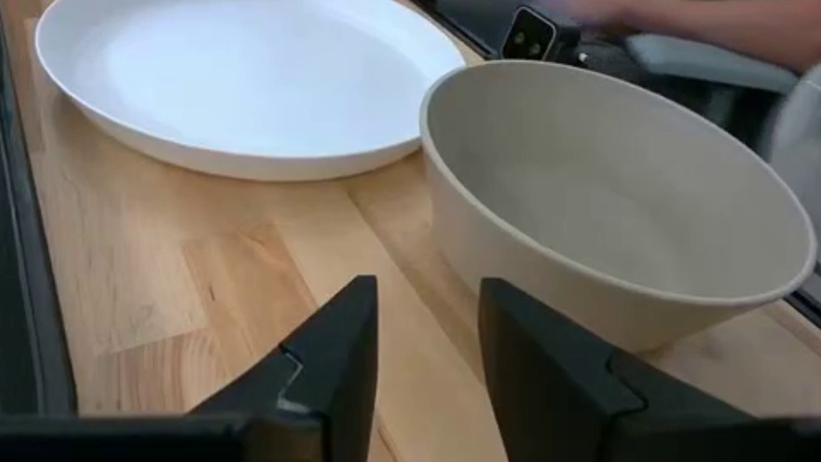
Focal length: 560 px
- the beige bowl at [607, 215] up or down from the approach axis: down
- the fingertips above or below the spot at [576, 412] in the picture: above
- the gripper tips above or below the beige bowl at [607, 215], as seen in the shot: below
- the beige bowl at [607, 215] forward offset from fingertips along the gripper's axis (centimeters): 19
